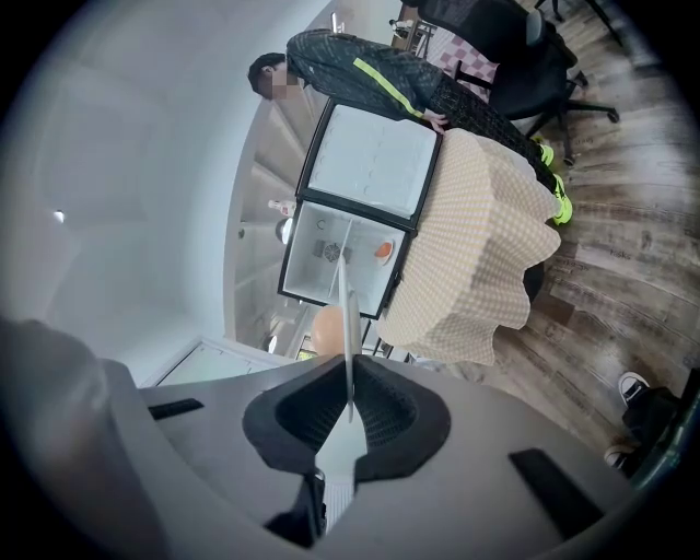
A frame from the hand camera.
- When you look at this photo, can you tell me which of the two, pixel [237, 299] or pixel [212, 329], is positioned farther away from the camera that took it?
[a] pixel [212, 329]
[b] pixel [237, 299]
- [b]
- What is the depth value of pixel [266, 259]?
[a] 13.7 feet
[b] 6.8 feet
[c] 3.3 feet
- [a]
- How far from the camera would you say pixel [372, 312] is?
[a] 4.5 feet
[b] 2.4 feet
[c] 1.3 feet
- [b]
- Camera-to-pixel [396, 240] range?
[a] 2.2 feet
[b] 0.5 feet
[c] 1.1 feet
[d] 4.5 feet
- [a]
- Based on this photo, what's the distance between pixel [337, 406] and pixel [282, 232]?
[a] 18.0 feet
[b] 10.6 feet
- [b]
